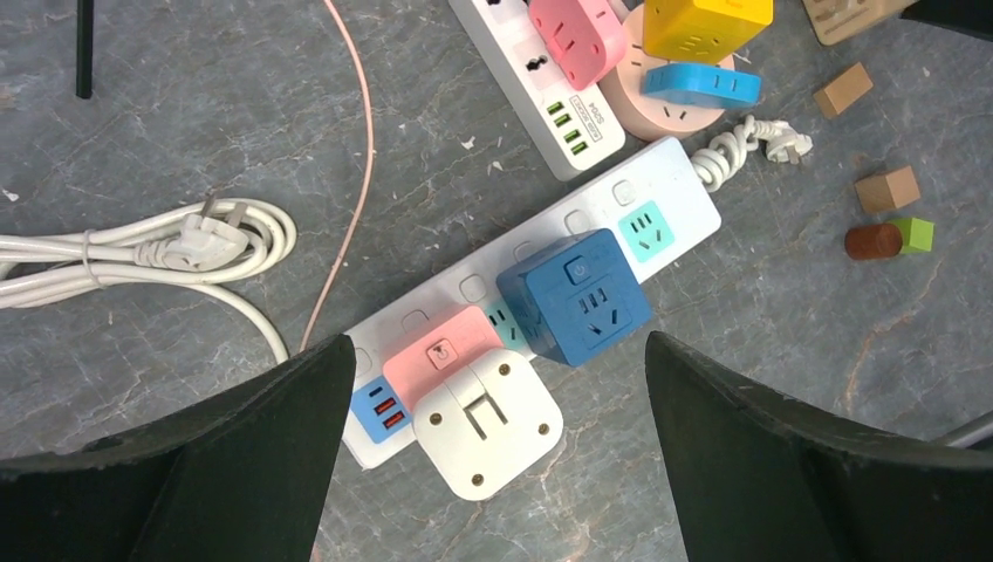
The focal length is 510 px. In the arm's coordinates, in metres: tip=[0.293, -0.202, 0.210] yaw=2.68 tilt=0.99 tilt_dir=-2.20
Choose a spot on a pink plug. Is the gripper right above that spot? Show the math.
Pink plug: pixel (446, 344)
Where the gripper would land: (445, 338)
Error right in the picture ≈ 0.000 m
Error up in the picture ≈ -0.003 m
Picture right, in the arm's axes = (cos(yaw), sin(yaw)) = (cos(2.68), sin(2.68)) = (-0.895, 0.445)
Picture up, in the arm's axes = (-sin(yaw), cos(yaw)) = (-0.445, -0.895)
Move = error right × picture right + error up × picture up = 0.000 × (-0.895, 0.445) + (-0.003) × (-0.445, -0.895) = (0.001, 0.003) m
Goal = tip + move = (0.293, -0.202) + (0.001, 0.003) = (0.294, -0.199) m
Distance to move = √(0.001² + 0.003²) = 0.003 m
Lined up (within 0.02 m)? 0.003 < 0.02, so yes
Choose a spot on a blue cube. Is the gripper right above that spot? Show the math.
Blue cube: pixel (570, 289)
Where the gripper would land: (445, 338)
Error right in the picture ≈ 0.067 m
Error up in the picture ≈ 0.025 m
Picture right, in the arm's axes = (cos(yaw), sin(yaw)) = (cos(2.68), sin(2.68)) = (-0.895, 0.445)
Picture up, in the arm's axes = (-sin(yaw), cos(yaw)) = (-0.445, -0.895)
Move = error right × picture right + error up × picture up = 0.067 × (-0.895, 0.445) + 0.025 × (-0.445, -0.895) = (-0.071, 0.007) m
Goal = tip + move = (0.293, -0.202) + (-0.071, 0.007) = (0.222, -0.195) m
Distance to move = √((-0.071)² + 0.007²) = 0.071 m
Lined up (within 0.02 m)? 0.071 ≥ 0.02, so no
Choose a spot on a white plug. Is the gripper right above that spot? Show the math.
White plug: pixel (487, 418)
Where the gripper would land: (445, 338)
Error right in the picture ≈ 0.018 m
Error up in the picture ≈ -0.038 m
Picture right, in the arm's axes = (cos(yaw), sin(yaw)) = (cos(2.68), sin(2.68)) = (-0.895, 0.445)
Picture up, in the arm's axes = (-sin(yaw), cos(yaw)) = (-0.445, -0.895)
Move = error right × picture right + error up × picture up = 0.018 × (-0.895, 0.445) + (-0.038) × (-0.445, -0.895) = (0.001, 0.042) m
Goal = tip + move = (0.293, -0.202) + (0.001, 0.042) = (0.294, -0.160) m
Distance to move = √(0.001² + 0.042²) = 0.042 m
Lined up (within 0.02 m)? 0.042 ≥ 0.02, so no
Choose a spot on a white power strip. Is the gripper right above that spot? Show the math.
White power strip: pixel (570, 122)
Where the gripper would land: (445, 338)
Error right in the picture ≈ 0.092 m
Error up in the picture ≈ 0.143 m
Picture right, in the arm's axes = (cos(yaw), sin(yaw)) = (cos(2.68), sin(2.68)) = (-0.895, 0.445)
Picture up, in the arm's axes = (-sin(yaw), cos(yaw)) = (-0.445, -0.895)
Move = error right × picture right + error up × picture up = 0.092 × (-0.895, 0.445) + 0.143 × (-0.445, -0.895) = (-0.146, -0.087) m
Goal = tip + move = (0.293, -0.202) + (-0.146, -0.087) = (0.147, -0.289) m
Distance to move = √((-0.146)² + (-0.087)²) = 0.170 m
Lined up (within 0.02 m)? 0.170 ≥ 0.02, so no
